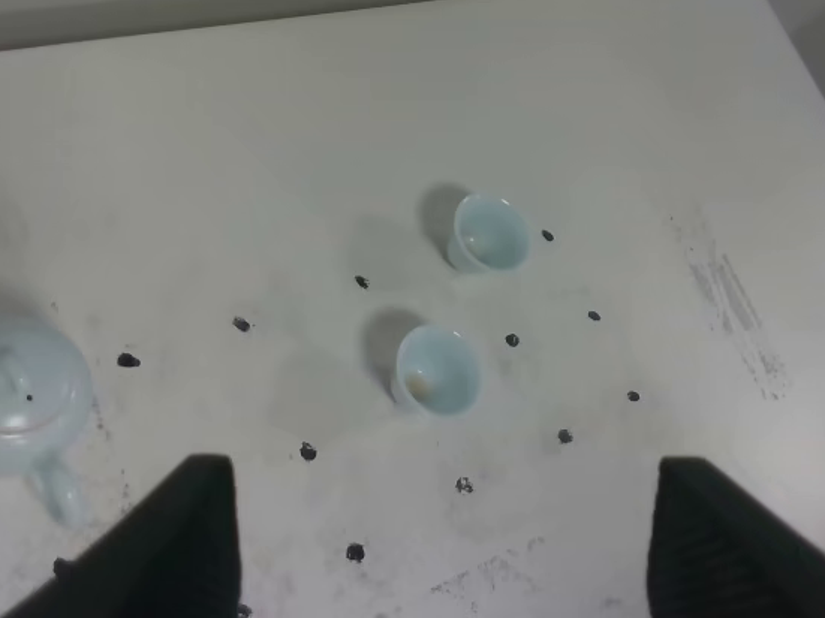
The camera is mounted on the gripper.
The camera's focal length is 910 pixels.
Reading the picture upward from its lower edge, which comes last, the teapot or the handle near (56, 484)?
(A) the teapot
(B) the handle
A
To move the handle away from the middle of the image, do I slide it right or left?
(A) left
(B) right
A
